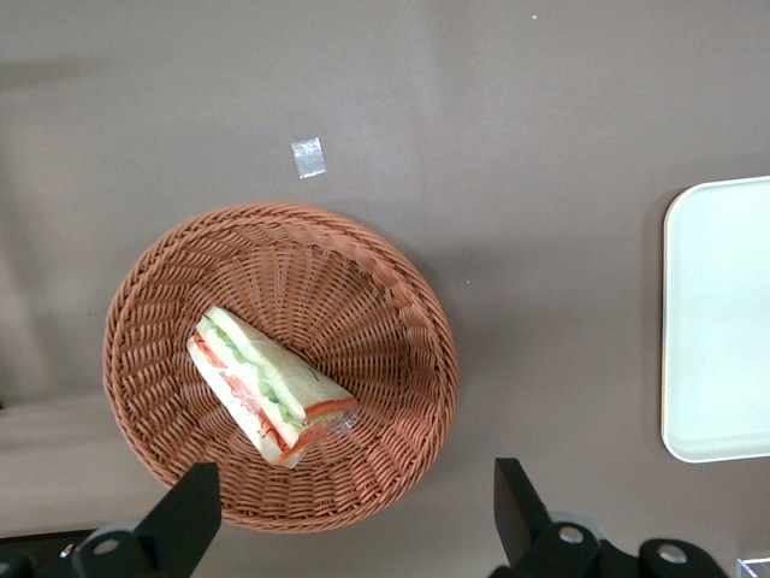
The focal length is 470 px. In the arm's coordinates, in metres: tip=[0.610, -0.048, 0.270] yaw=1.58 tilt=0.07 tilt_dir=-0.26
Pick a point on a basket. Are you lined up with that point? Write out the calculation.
Basket: at (397, 302)
Going straight down, the gripper lands at: (378, 289)
Gap right in the picture ≈ 0.017 m
Gap up in the picture ≈ -0.010 m
Picture right, in the arm's axes = (cos(yaw), sin(yaw)) = (cos(1.58), sin(1.58)) = (-0.009, 1.000)
Picture up, in the arm's axes = (-sin(yaw), cos(yaw)) = (-1.000, -0.009)
Move = gap right × picture right + gap up × picture up = 0.017 × (-0.009, 1.000) + (-0.010) × (-1.000, -0.009) = (0.010, 0.017) m
Goal = tip + move = (0.610, -0.048) + (0.010, 0.017) = (0.620, -0.031) m
Length of the move = √(0.010² + 0.017²) = 0.01972 m
Lined up (within 0.02 m)? 0.01972 < 0.02, so yes
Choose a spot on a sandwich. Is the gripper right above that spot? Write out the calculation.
Sandwich: at (267, 385)
Going straight down, the gripper lands at: (378, 289)
Gap right in the picture ≈ -0.080 m
Gap up in the picture ≈ -0.053 m
Picture right, in the arm's axes = (cos(yaw), sin(yaw)) = (cos(1.58), sin(1.58)) = (-0.009, 1.000)
Picture up, in the arm's axes = (-sin(yaw), cos(yaw)) = (-1.000, -0.009)
Move = gap right × picture right + gap up × picture up = -0.080 × (-0.009, 1.000) + (-0.053) × (-1.000, -0.009) = (0.054, -0.080) m
Goal = tip + move = (0.610, -0.048) + (0.054, -0.080) = (0.664, -0.128) m
Length of the move = √(0.054² + (-0.080)²) = 0.097 m
Lined up (within 0.02 m)? 0.097 ≥ 0.02, so no
